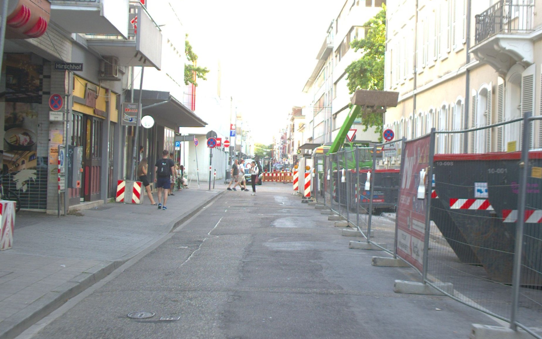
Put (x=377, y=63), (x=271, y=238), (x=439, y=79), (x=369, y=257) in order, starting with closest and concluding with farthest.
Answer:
(x=369, y=257) < (x=271, y=238) < (x=439, y=79) < (x=377, y=63)

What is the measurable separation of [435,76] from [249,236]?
21.5 metres

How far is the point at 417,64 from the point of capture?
48.0 metres

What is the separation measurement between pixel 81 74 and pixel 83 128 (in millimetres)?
2532

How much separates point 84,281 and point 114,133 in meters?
19.2

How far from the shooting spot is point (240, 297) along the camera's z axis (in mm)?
11614

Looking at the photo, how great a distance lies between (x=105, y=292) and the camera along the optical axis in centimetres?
1236

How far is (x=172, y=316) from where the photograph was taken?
10.3m

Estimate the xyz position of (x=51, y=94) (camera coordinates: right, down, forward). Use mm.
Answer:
(-5483, -1864, 25021)

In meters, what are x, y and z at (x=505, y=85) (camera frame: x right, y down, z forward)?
(6.84, -2.42, 29.22)

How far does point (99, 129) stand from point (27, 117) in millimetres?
4660

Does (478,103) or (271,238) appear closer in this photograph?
(271,238)

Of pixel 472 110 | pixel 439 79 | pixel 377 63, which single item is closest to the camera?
pixel 472 110

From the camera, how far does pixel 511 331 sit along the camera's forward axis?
9.76m

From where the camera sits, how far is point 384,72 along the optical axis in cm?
6288

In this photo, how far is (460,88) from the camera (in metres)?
36.6

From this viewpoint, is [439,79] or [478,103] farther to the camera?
[439,79]

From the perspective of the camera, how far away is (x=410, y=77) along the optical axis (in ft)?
164

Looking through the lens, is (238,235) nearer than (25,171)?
Yes

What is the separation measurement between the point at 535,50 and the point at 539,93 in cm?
108

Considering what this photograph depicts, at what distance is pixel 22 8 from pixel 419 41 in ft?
104

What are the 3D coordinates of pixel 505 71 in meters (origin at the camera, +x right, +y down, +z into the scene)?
(6.59, -2.73, 28.18)

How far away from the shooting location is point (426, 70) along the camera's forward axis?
44501 millimetres
